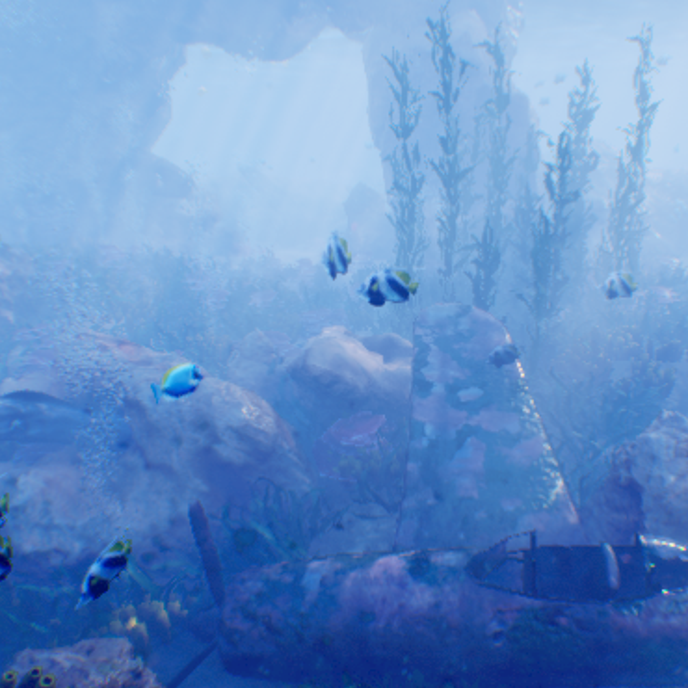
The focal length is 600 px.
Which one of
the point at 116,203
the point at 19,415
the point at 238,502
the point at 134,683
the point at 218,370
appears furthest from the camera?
the point at 116,203

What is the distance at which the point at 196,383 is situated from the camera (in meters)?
6.02

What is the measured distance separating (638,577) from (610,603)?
2.96 ft

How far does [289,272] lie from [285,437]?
52.5ft

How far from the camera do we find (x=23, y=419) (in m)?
10.8

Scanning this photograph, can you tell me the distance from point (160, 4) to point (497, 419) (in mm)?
23640

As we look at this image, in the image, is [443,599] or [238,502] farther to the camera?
[238,502]

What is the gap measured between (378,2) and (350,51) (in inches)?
1100

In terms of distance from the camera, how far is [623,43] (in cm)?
4506

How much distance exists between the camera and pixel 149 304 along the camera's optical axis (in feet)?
61.7

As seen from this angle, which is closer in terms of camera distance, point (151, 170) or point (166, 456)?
point (166, 456)

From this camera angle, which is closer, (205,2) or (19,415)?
(19,415)

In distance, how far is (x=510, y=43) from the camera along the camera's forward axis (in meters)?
26.2

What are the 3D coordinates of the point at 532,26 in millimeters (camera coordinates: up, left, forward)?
(20971, -12639, 38598)

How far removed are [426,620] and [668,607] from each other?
2.43 m

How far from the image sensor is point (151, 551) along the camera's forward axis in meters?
9.69

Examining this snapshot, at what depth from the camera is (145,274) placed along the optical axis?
21140mm

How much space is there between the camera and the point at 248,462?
33.9 feet

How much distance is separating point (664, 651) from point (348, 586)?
10.9ft

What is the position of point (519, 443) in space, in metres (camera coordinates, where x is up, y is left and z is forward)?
(-1.61, -2.86, 9.34)

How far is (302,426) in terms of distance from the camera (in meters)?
13.5

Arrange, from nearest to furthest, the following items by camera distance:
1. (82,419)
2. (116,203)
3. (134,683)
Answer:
(134,683) < (82,419) < (116,203)

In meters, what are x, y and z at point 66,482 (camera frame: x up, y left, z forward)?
(-2.31, 4.54, 10.30)
